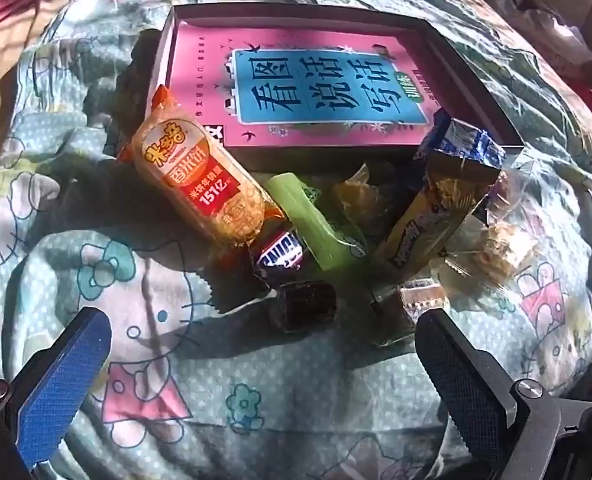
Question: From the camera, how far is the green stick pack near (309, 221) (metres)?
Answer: 0.214 m

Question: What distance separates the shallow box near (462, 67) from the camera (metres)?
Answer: 0.329 m

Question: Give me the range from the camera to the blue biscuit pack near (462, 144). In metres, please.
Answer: 0.217 m

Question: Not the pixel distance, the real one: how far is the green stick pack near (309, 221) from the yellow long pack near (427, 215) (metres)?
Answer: 0.073 m

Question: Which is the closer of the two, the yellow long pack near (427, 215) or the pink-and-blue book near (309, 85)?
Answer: The yellow long pack

